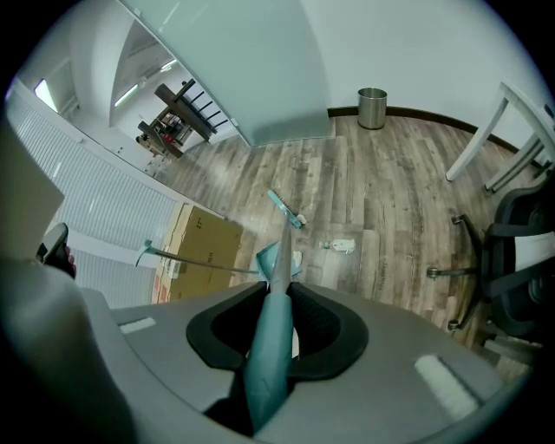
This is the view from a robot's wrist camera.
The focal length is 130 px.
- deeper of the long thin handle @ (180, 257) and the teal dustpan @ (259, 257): the teal dustpan
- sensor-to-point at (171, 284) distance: 0.510 m
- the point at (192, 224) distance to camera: 0.619 m
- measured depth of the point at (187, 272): 0.599 m
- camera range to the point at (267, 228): 0.926 m
